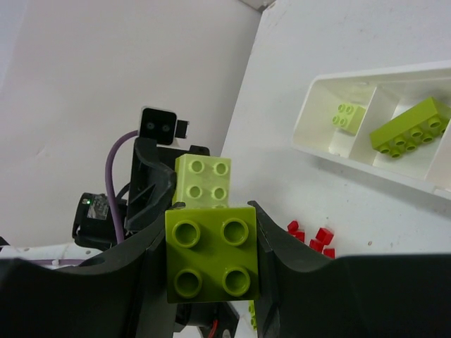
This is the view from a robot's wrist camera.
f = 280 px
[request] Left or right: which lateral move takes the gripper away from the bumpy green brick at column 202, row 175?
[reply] Right
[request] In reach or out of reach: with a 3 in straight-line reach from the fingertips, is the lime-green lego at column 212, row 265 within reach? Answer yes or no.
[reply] Yes
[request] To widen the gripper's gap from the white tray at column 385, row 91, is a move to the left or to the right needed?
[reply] Left
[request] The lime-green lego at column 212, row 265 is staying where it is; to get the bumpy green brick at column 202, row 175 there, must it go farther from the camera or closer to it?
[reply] Closer
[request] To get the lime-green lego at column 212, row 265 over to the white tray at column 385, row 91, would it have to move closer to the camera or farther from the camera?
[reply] Farther
